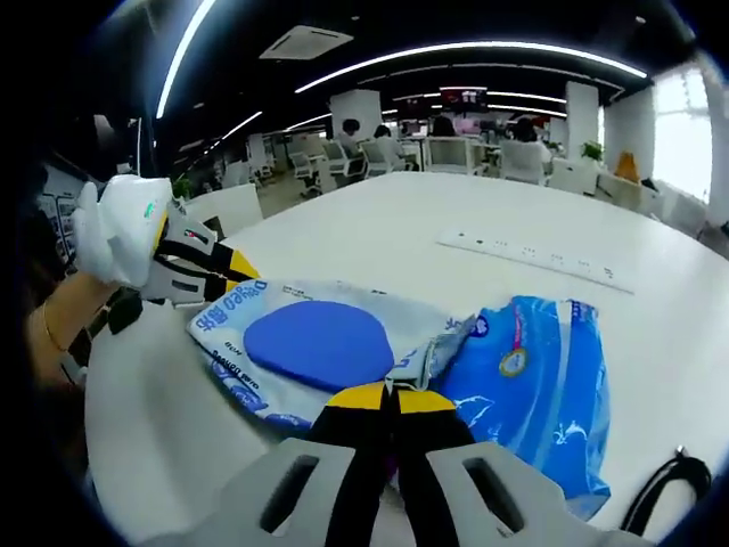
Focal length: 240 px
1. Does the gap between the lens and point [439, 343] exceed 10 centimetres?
Yes
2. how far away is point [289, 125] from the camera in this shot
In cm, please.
453 centimetres
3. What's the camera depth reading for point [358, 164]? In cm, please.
302 centimetres
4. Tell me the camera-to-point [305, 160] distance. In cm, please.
374 centimetres
